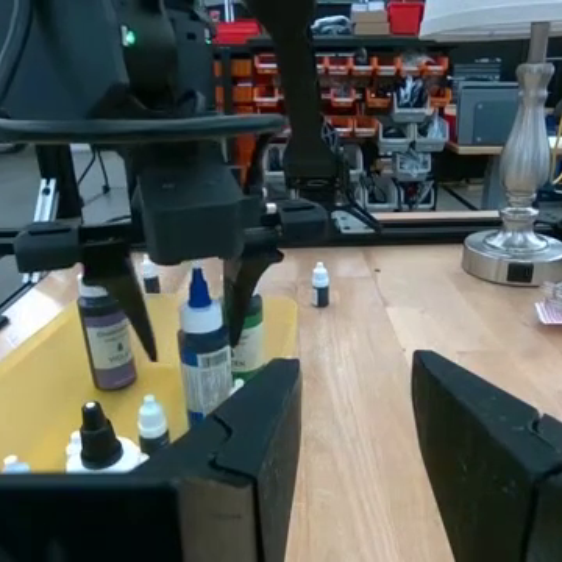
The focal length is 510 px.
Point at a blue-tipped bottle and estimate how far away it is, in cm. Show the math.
Position in the image: (203, 342)
Endpoints: (180, 346), (227, 341)
Size in the image = √((227 − 180)² + (346 − 341)²) = 47 px
True size ≈ 2.9 cm
Depth = focal length × true size ÷ size in the image = 510 × 2.9 ÷ 47 = 31.5 cm
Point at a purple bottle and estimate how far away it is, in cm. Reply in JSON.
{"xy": [103, 317], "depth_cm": 37.8}
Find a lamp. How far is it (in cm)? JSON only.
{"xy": [512, 256], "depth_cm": 59.3}
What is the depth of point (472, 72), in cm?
246.3
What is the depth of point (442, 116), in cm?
219.9
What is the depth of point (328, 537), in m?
0.274
